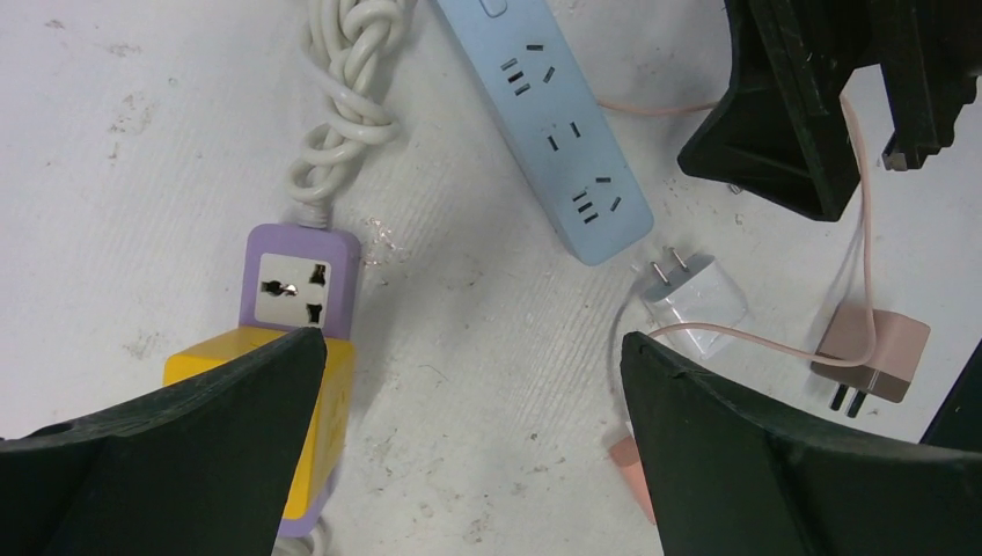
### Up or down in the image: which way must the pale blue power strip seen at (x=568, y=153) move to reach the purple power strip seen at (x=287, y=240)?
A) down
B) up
A

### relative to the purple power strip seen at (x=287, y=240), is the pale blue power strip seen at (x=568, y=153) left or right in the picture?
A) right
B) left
A

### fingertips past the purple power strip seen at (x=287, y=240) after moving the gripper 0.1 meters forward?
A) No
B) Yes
B

